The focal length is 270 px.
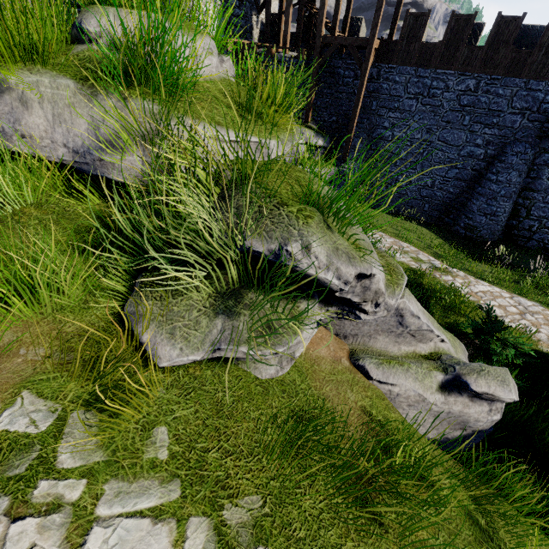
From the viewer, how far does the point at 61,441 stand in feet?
4.89

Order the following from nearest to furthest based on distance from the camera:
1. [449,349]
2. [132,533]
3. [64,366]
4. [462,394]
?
[132,533]
[64,366]
[462,394]
[449,349]

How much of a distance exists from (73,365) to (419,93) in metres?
19.4

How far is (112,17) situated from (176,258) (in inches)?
106

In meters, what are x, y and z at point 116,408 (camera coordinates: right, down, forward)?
(-1.01, 0.85, 1.74)

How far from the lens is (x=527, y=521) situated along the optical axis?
86.5 inches

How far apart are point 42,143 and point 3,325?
1835mm

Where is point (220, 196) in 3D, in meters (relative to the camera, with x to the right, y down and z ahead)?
(-0.48, -0.68, 2.41)

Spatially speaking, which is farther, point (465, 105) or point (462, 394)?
point (465, 105)

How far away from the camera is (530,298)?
894cm

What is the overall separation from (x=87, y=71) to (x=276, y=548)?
4.13m

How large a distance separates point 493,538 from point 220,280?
114 inches

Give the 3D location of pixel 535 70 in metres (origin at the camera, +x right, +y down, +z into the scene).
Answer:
(12.01, -9.36, 12.62)

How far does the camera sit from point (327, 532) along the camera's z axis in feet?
5.42

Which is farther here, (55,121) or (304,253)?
(55,121)

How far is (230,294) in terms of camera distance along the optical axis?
2156 millimetres

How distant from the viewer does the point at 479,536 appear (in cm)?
204

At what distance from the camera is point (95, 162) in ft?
8.61

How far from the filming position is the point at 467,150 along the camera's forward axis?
603 inches

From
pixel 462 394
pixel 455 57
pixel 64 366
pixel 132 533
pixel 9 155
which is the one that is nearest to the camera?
pixel 132 533

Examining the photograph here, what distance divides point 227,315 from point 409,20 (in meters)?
19.1

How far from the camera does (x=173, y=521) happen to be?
138cm

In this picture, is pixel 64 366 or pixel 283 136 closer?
pixel 64 366
